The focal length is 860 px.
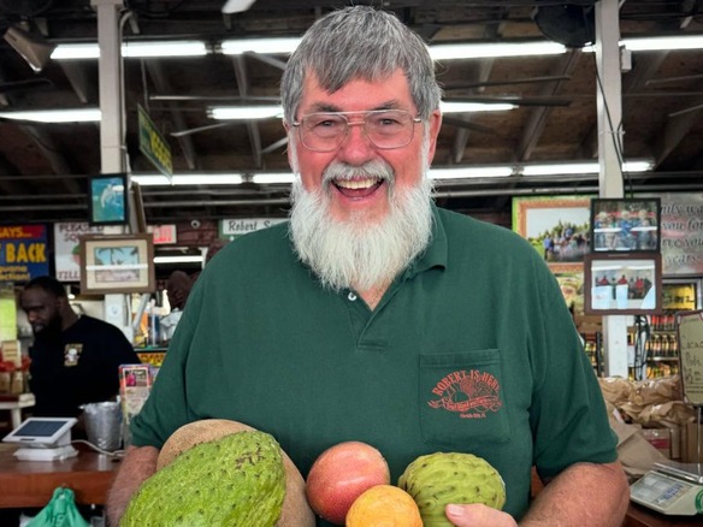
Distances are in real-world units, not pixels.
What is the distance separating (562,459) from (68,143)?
1115 cm

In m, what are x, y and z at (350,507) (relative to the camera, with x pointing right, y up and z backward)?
(0.00, -0.35, -1.22)

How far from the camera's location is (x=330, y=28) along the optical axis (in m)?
1.53

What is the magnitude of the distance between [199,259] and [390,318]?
13019 millimetres

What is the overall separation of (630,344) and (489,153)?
3.43m

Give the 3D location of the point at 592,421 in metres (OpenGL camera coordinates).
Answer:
(0.44, -0.29, -1.59)

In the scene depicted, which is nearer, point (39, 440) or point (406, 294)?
point (406, 294)

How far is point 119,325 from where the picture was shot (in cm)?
660

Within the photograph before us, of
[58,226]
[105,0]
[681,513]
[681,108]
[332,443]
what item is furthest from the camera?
[58,226]

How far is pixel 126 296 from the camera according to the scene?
7.10 m

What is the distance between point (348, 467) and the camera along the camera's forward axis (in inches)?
49.9

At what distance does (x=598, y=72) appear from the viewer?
6.61m

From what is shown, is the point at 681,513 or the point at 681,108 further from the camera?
the point at 681,108

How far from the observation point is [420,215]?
164 centimetres

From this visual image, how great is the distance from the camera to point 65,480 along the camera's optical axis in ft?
12.6

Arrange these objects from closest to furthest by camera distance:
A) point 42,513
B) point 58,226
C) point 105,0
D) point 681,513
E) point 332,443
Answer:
1. point 332,443
2. point 681,513
3. point 42,513
4. point 105,0
5. point 58,226

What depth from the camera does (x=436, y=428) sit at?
1477mm

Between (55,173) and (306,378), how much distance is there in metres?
11.6

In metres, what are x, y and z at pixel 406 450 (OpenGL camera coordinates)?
(0.09, -0.32, -1.47)

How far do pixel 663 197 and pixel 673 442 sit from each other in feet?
31.4

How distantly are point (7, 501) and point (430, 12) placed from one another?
5.27 meters

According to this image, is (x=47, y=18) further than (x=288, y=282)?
Yes

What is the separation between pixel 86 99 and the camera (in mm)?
9049
